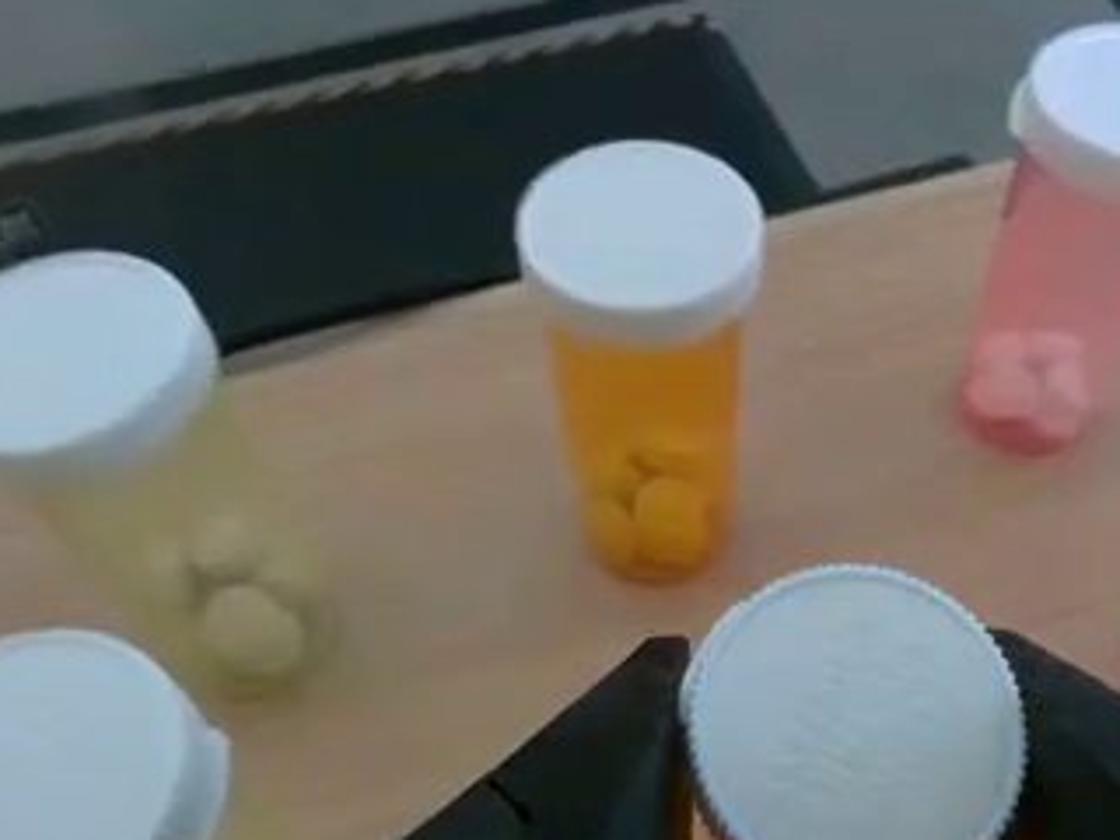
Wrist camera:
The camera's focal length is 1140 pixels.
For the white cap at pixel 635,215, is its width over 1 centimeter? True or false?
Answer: True
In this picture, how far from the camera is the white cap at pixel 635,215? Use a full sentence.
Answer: The white cap at pixel 635,215 lies at roughly 12.4 centimeters from the camera.
